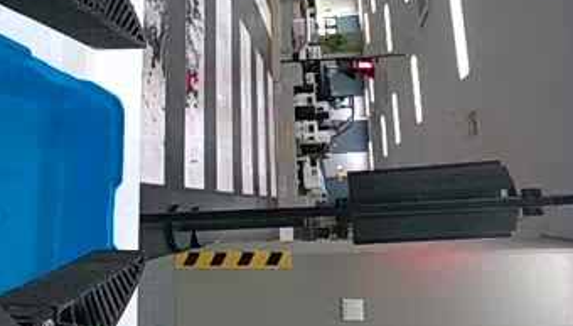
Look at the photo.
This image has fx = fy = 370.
What's the camera depth reading for the surface at [550, 313]?
[A] 7.1 feet
[B] 3.8 feet
=> A
What's the camera depth reading for the surface at [277, 196]?
[A] 22.4 feet
[B] 15.5 feet
=> A
What's the camera depth reading for the surface at [503, 298]?
[A] 4.0 feet
[B] 23.6 feet
[C] 7.2 feet
[D] 13.0 feet
=> C
What's the camera depth reading for the surface at [567, 53]?
[A] 8.5 feet
[B] 5.6 feet
=> A
What's the camera depth reading for the surface at [51, 127]?
[A] 2.8 feet
[B] 1.5 feet
=> B
What's the camera depth reading for the surface at [186, 315]?
[A] 4.4 feet
[B] 14.6 feet
[C] 8.0 feet
[D] 2.4 feet
=> C
Where along the depth axis is the surface at [267, 276], counting from the camera?
[A] 13.5 feet
[B] 7.9 feet
=> B
